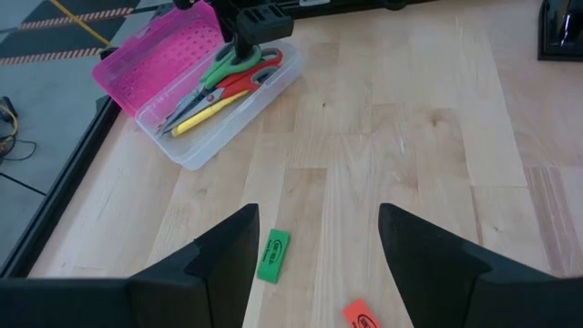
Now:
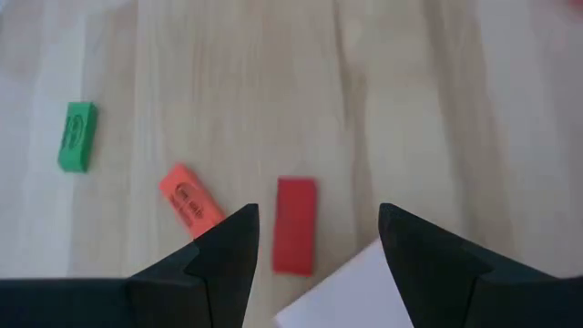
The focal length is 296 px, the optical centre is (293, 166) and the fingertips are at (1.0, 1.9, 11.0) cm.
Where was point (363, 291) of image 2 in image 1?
out of view
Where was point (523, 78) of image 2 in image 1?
out of view
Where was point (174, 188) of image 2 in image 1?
[356, 317]
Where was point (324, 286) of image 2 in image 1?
out of view
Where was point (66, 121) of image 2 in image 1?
[267, 242]
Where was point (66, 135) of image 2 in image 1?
[267, 252]
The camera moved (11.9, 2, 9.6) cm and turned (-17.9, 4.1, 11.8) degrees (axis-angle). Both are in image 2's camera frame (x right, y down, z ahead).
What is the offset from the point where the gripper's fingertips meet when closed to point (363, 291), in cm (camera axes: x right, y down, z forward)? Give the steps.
Same point in image 1: out of view, so can't triangulate
Estimated depth ≈ 13.0 cm
Right of the camera = (x - centre x) · depth / focal length = (363 - 293) · 13.0 / 296 = 3.1 cm
Down from the camera = (y - centre y) · depth / focal length = (291 - 166) · 13.0 / 296 = 5.5 cm
From the fingertips = (right, down, depth) - fingertips = (3.1, 5.5, 13.0) - (1.0, 1.9, 11.0) = (2.1, 3.6, 2.0) cm
If I closed now, would that point be between the fingertips? no
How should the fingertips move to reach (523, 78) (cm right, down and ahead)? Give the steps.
Same point in image 1: out of view, so can't triangulate
Estimated depth ≈ 14.1 cm
Right of the camera ≈ 11.1 cm
Down from the camera ≈ -4.3 cm
From the fingertips = (right, down, depth) - fingertips = (11.1, -4.3, 14.1) - (1.0, 1.9, 11.0) = (10.1, -6.2, 3.1) cm
If I closed now, would that point be between the fingertips? no
